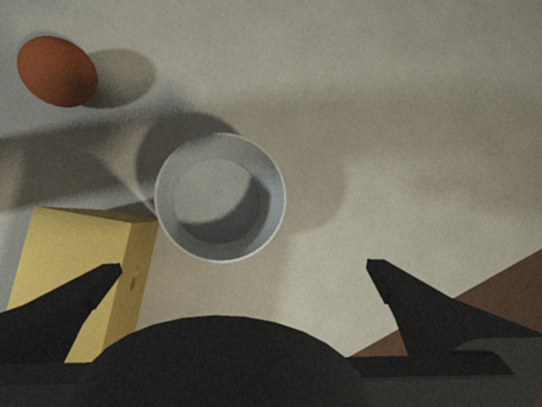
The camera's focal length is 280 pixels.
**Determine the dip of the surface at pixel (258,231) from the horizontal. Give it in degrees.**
84

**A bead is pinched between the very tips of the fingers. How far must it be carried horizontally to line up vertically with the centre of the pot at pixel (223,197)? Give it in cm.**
3.8

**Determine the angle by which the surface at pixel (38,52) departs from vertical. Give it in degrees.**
81

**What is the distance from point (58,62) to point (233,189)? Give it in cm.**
21.2

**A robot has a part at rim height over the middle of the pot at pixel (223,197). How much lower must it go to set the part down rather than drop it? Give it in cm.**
8.4

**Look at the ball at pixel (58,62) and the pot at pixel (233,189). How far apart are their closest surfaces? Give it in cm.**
11.5

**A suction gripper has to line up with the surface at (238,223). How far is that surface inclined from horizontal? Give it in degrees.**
0

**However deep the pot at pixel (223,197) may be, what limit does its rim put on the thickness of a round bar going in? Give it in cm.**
12.2

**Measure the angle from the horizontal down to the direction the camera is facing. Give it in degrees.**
76

